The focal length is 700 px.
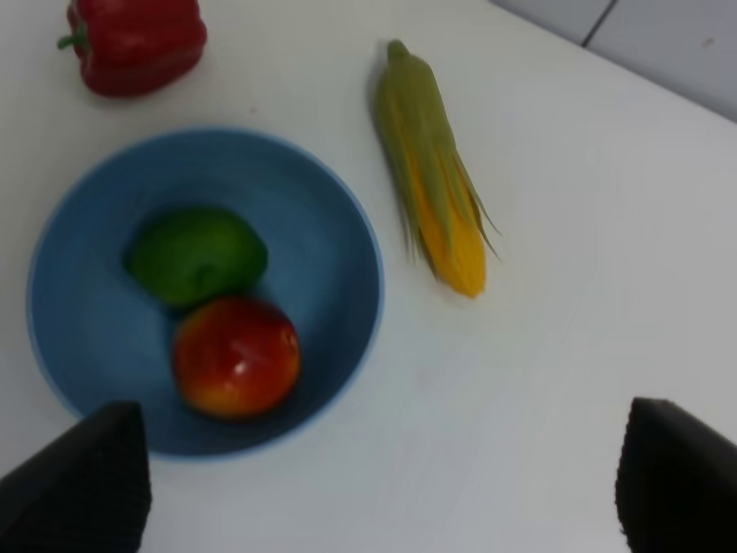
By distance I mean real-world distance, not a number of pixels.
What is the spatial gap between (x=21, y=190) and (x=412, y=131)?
0.925 ft

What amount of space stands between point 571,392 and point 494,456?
7.3cm

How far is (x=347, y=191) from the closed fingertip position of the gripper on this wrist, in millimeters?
311

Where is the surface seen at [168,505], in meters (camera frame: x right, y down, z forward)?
(-0.033, 0.037, 0.115)

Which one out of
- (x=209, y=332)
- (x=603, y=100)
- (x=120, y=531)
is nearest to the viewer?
(x=120, y=531)

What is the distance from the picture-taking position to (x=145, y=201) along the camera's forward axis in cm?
45.4

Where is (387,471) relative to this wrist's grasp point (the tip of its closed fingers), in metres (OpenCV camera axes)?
(0.009, 0.103, 0.359)

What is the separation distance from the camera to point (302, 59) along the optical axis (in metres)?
0.549

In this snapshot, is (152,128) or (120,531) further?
(152,128)

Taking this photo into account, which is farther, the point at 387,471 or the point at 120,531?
the point at 387,471

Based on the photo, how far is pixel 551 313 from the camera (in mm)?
516

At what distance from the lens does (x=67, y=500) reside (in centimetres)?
8.9

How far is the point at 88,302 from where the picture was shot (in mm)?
438

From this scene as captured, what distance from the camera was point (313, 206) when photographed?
18.20 inches

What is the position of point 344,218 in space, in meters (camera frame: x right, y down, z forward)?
(-0.017, -0.037, 0.440)

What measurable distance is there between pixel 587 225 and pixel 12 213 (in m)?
0.420

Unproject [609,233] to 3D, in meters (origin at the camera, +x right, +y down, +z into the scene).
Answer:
(0.181, -0.033, 0.535)

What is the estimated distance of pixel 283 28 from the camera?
0.554 meters

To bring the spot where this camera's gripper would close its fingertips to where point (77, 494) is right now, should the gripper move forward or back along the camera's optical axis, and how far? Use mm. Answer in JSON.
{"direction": "back", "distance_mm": 30}

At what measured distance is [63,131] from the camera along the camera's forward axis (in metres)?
0.518

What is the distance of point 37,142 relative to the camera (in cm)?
51.5

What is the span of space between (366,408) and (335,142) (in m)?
0.201

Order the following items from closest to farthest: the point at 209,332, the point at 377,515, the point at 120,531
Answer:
the point at 120,531 < the point at 209,332 < the point at 377,515

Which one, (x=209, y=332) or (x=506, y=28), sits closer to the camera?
(x=209, y=332)

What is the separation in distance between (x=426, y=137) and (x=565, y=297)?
15.7cm

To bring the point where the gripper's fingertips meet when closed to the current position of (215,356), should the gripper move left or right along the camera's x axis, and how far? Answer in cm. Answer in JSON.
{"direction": "left", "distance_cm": 9.3}

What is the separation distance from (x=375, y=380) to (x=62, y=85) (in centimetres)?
31.9
